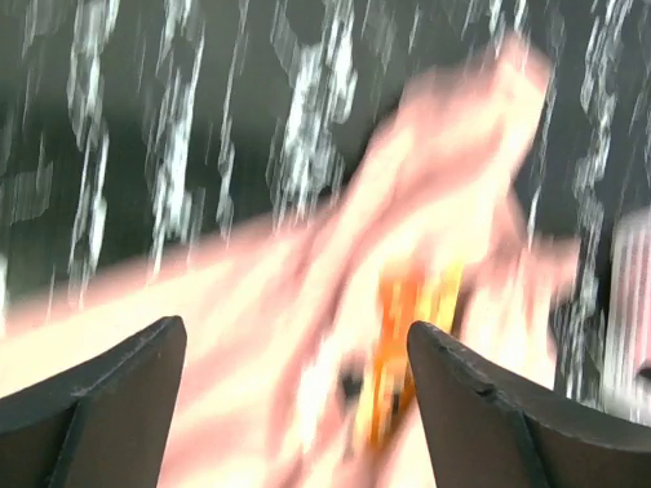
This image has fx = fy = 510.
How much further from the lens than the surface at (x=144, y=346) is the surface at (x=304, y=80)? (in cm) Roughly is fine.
30 cm

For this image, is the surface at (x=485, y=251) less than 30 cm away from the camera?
no

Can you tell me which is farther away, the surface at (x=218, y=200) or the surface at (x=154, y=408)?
the surface at (x=218, y=200)

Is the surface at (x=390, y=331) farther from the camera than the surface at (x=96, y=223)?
yes

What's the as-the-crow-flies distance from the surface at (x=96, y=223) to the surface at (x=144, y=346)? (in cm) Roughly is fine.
26 cm

